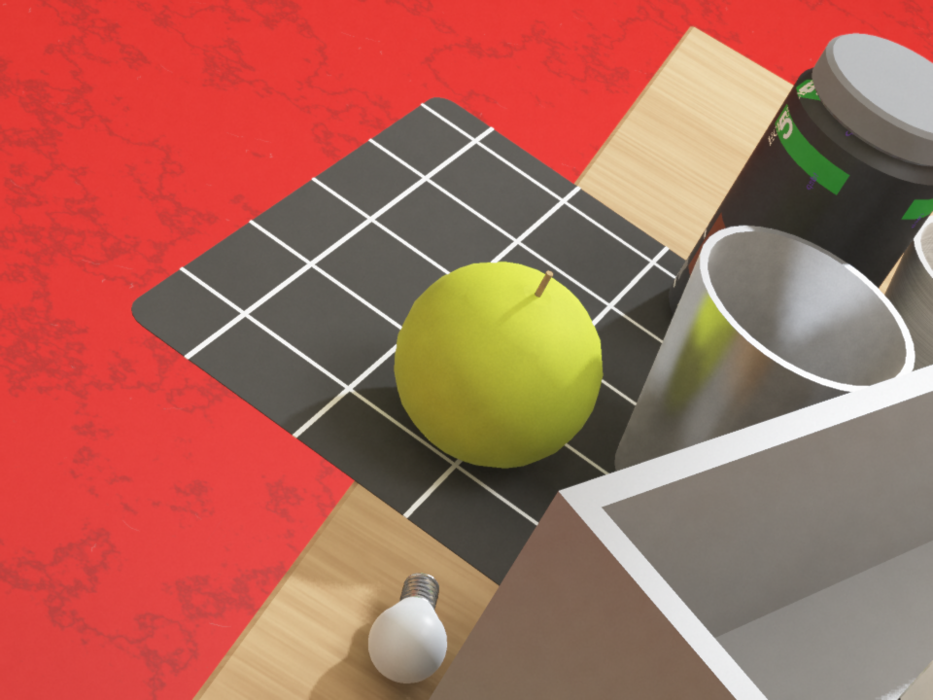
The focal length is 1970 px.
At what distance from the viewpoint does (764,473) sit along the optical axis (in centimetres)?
59.4

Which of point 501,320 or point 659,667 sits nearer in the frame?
point 659,667

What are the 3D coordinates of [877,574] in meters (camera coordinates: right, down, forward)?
(0.157, 0.086, 0.754)

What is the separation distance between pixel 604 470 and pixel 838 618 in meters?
0.102

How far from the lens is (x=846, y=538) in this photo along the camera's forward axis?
2.308ft

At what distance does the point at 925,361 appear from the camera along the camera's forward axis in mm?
797

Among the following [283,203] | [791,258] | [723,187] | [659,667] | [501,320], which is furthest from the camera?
[723,187]

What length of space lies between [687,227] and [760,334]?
0.155 metres

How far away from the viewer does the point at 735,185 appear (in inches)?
31.45

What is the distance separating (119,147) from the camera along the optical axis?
1985 millimetres

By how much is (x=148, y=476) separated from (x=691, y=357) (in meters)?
1.042

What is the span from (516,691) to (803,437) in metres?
0.118

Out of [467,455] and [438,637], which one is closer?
[438,637]

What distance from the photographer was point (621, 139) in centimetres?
92.7

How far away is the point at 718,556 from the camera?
24.60 inches

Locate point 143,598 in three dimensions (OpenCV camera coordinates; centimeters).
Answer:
(-25.7, 19.7, 156.3)

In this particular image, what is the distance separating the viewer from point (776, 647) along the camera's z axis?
27.52 inches
